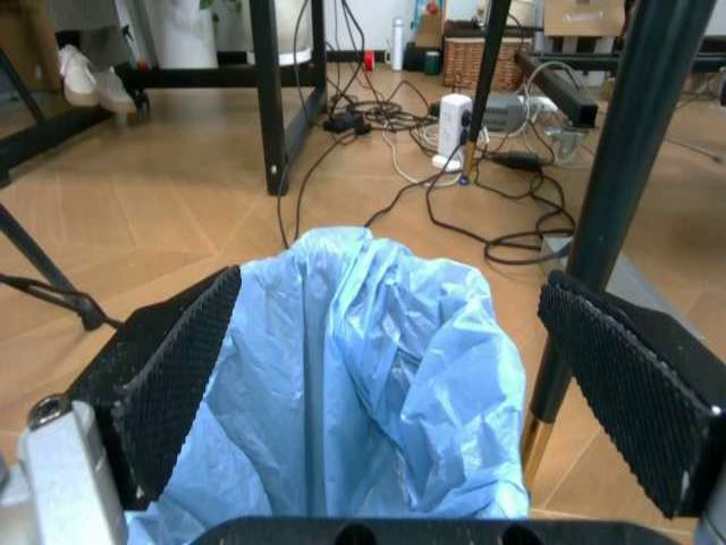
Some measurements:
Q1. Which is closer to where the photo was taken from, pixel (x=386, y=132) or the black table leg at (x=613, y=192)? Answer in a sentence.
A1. The black table leg at (x=613, y=192) is closer to the camera.

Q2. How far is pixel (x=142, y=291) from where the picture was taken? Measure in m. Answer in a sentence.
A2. Its depth is about 0.72 m.

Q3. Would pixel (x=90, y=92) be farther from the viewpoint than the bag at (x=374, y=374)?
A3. yes

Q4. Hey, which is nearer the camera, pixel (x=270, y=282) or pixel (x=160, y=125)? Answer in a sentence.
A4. Pixel (x=270, y=282) is the nearer one.

